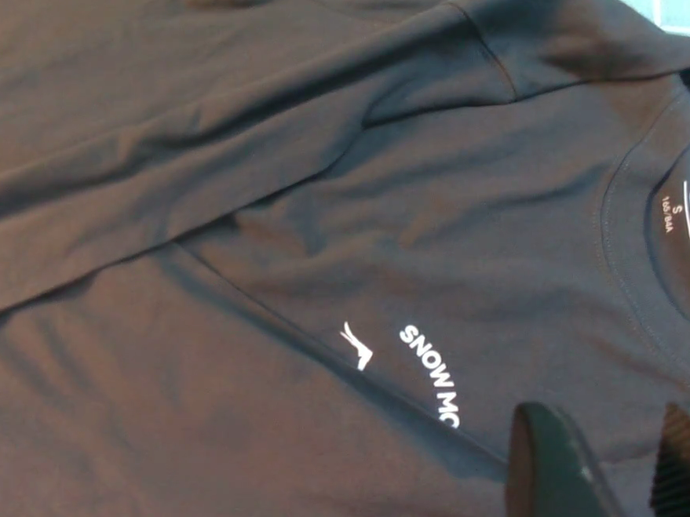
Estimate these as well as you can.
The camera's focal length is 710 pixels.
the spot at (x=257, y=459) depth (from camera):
13 in
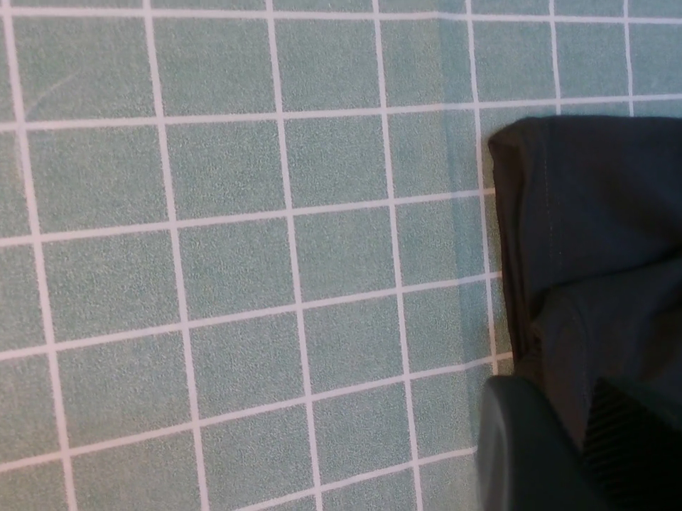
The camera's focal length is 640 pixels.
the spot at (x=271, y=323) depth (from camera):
10 in
